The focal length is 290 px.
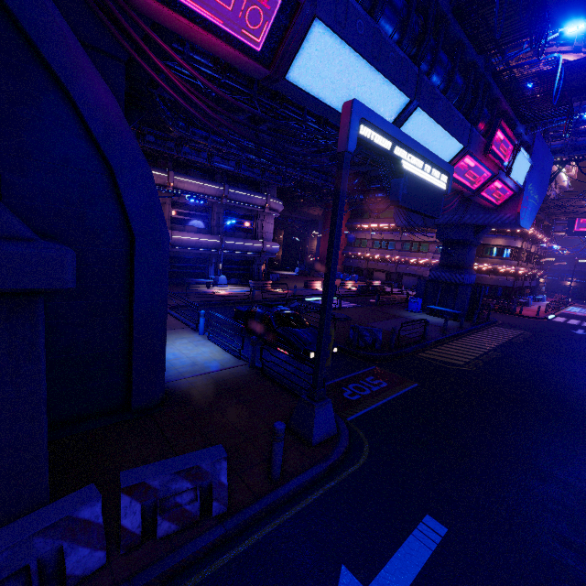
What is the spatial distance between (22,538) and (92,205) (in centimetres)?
536

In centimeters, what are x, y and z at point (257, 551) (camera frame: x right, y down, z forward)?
(-51, 377, 427)

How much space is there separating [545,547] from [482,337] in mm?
16201

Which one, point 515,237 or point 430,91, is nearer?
point 430,91

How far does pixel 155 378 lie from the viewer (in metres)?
7.09

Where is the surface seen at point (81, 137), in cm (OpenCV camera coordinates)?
(-407, -299, 565)

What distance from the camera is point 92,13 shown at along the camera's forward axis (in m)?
6.62

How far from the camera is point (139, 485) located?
3.98 metres

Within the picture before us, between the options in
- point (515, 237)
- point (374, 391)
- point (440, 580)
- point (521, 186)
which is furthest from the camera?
point (515, 237)

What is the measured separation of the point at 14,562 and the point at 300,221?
164 ft

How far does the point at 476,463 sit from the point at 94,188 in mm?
10169

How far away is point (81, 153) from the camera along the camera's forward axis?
18.7 feet

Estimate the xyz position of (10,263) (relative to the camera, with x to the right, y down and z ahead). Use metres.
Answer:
(-2.89, -0.30, 3.00)

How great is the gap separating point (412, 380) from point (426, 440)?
150 inches

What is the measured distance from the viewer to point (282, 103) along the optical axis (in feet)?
37.6

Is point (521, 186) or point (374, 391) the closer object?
point (374, 391)

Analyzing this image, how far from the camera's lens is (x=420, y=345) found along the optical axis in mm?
14945

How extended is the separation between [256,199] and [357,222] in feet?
76.9

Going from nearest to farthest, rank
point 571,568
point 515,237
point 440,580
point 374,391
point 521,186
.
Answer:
point 440,580 → point 571,568 → point 374,391 → point 521,186 → point 515,237

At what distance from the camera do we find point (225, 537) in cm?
435

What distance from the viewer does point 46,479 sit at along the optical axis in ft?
12.4

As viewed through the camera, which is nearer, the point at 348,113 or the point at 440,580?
the point at 440,580

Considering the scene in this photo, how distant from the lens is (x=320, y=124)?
13.5 m
